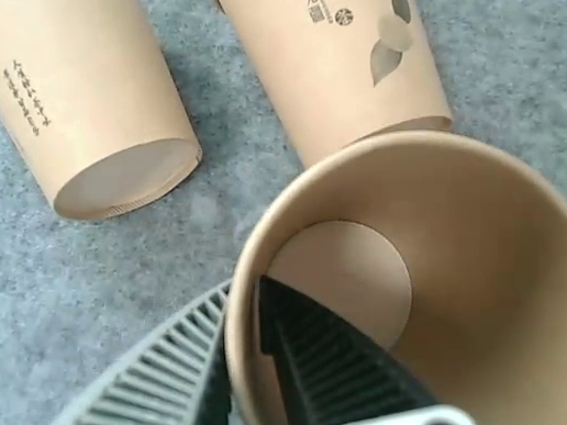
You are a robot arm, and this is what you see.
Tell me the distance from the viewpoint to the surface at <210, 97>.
22.0 centimeters
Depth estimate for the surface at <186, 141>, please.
16.9 centimeters
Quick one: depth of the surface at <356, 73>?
14.9 centimeters
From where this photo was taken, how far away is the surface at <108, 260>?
19.7 centimeters
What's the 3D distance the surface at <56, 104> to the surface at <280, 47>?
7.1 centimeters
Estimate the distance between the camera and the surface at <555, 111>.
20.6 centimeters
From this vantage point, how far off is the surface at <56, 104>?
15.2 centimeters
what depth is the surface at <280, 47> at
16.1 centimeters
